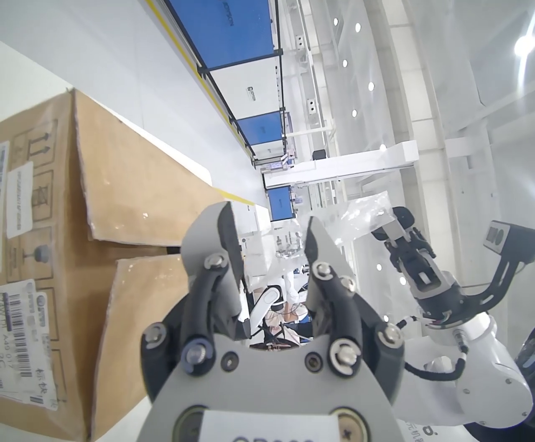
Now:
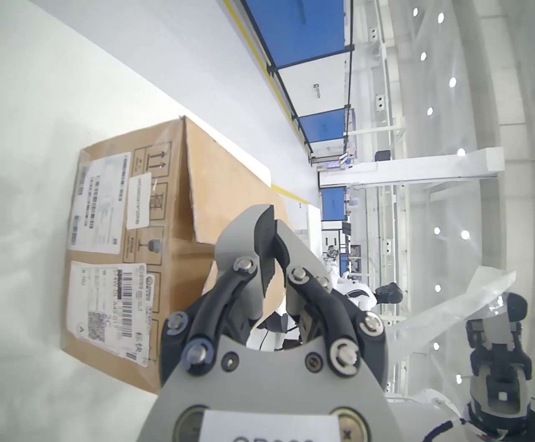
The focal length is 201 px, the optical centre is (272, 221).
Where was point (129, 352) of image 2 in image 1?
[33, 396]
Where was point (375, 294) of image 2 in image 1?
hidden
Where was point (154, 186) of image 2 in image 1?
[37, 177]
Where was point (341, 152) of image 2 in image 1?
[282, 154]
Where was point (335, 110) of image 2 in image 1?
[272, 113]
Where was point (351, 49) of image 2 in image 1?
[280, 53]
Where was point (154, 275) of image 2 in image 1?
[46, 292]
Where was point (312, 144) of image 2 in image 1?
[253, 146]
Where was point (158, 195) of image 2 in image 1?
[41, 187]
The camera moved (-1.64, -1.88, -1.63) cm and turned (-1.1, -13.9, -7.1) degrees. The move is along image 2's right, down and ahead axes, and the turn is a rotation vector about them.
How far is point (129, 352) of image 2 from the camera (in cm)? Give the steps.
Match in image 1: (33, 396)
Lens distortion: too large to triangulate
Estimated depth: about 16.0 cm
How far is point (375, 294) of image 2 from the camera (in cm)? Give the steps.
Match in image 1: hidden, so can't triangulate
Estimated depth: about 196.4 cm
